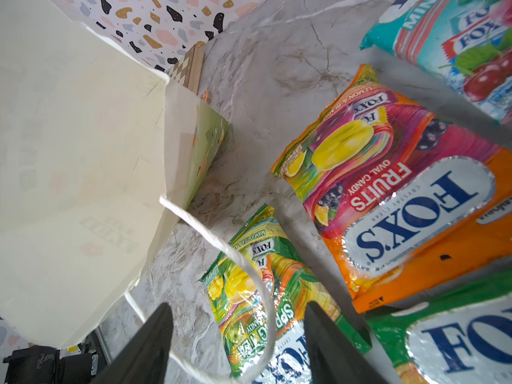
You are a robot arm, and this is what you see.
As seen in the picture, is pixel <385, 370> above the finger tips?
No.
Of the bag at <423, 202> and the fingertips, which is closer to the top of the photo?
The bag at <423, 202>.
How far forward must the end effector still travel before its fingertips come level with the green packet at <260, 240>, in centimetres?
11.8 cm.
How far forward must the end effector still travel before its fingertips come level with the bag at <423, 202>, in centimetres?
6.7 cm.
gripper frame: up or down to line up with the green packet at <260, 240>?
Down.
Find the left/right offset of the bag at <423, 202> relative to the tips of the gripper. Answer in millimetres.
130 mm to the right.
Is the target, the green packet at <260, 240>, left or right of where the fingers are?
Right.
